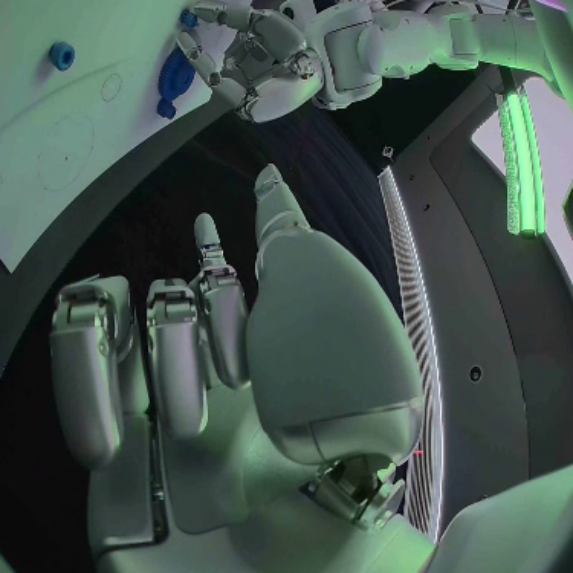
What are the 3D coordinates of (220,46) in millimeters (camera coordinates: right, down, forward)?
(-93, -294, 215)

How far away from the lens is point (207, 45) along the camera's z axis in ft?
0.609

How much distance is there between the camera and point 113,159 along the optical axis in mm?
165

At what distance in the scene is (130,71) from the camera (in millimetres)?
113

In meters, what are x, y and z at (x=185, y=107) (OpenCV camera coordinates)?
(-0.153, -0.221, 0.243)

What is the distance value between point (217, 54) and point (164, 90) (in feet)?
0.419

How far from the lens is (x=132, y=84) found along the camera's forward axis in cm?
12.5

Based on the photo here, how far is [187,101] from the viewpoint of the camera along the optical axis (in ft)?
0.768

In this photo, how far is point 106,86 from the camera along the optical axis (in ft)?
0.322

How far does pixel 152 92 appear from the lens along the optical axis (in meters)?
0.158

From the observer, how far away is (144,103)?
159mm

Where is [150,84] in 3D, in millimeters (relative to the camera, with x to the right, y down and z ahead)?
(-148, -178, 149)

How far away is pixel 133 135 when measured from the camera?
0.174 meters
